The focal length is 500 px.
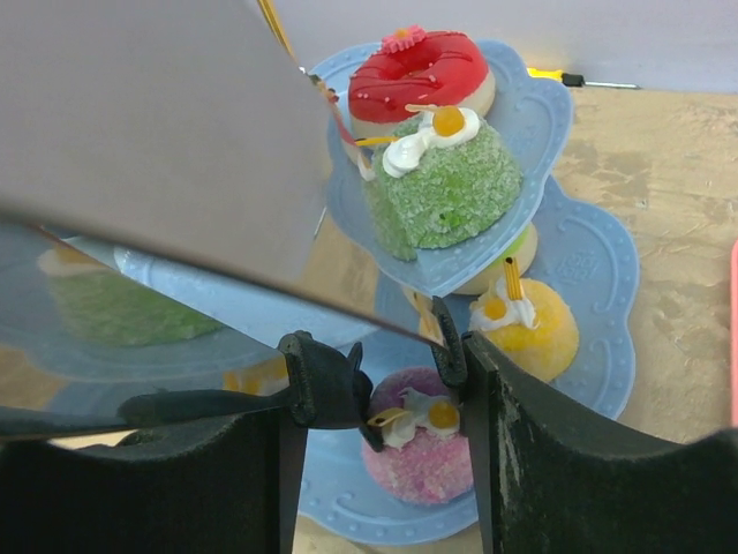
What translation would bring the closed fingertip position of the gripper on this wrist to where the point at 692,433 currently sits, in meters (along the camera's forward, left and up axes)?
(0.056, -0.133, -0.049)

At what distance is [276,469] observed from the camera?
0.100 metres

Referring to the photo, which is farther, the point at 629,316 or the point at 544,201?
the point at 544,201

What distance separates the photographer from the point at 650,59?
1.251 ft

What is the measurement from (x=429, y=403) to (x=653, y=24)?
365mm

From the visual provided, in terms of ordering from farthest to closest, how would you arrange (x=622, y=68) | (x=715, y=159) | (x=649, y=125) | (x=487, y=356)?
(x=622, y=68) → (x=649, y=125) → (x=715, y=159) → (x=487, y=356)

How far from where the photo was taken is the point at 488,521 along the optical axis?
0.362ft

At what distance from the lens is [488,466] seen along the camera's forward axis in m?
0.109

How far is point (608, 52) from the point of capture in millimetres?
399

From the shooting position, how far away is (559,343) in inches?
8.96

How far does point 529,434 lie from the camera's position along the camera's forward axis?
0.077 meters

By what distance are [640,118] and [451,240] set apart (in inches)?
10.46

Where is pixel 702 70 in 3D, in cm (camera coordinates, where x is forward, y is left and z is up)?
(36.4, -25.1, 15.5)

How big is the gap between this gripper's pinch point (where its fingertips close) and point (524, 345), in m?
0.098

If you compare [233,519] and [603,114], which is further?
[603,114]

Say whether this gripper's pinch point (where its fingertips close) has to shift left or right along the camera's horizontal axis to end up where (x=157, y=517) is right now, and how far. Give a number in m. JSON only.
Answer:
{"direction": "left", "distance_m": 0.030}

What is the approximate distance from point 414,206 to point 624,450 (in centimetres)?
11.5

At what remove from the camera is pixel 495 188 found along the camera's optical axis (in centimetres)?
16.1

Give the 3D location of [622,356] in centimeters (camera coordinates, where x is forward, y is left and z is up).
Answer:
(22.5, -11.7, -3.7)

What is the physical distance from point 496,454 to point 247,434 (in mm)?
50

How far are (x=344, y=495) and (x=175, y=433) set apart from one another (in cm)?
17.2

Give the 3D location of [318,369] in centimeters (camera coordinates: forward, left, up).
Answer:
(12.9, 1.3, -2.4)

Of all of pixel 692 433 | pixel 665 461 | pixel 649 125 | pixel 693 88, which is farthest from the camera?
pixel 693 88

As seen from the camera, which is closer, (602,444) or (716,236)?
(602,444)

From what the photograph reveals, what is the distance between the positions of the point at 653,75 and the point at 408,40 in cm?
29.6

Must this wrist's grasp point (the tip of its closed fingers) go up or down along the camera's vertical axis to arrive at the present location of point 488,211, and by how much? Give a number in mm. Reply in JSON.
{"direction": "up", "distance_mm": 39}

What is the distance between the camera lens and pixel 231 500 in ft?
0.242
